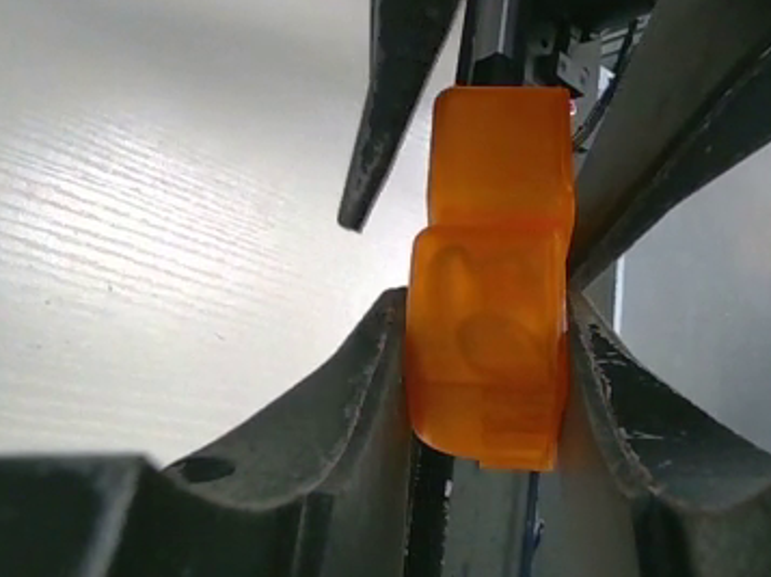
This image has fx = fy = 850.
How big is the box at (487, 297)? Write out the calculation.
True size ~ 6.3 cm
Edge pixels: (483, 466), (494, 86)
Size in pixels = sqrt((494 - 483)**2 + (466 - 86)**2) = 380 px
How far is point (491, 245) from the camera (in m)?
0.13
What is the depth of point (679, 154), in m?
0.14
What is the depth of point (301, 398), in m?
0.10
